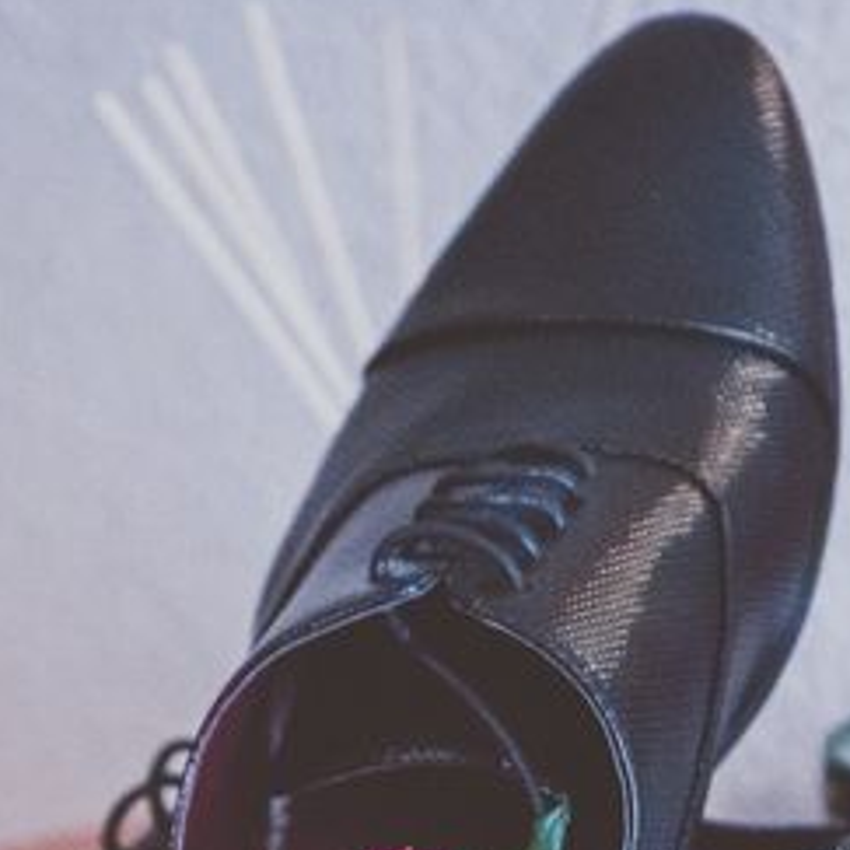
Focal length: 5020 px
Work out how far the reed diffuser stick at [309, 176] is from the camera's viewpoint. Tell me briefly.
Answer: 124 cm, roughly.
